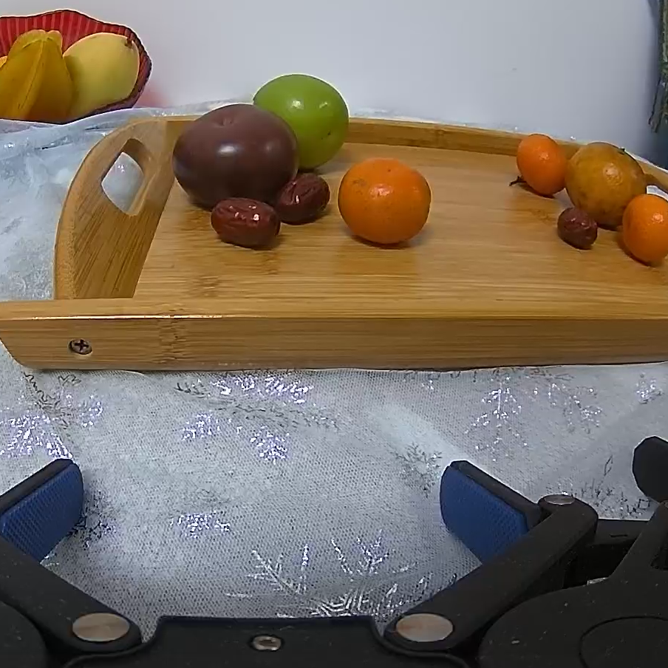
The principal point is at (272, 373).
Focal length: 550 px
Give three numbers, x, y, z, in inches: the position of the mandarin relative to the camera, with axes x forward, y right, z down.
(9.1, 2.0, -2.3)
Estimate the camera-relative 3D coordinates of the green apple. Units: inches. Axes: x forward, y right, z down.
(11.6, 0.9, -4.8)
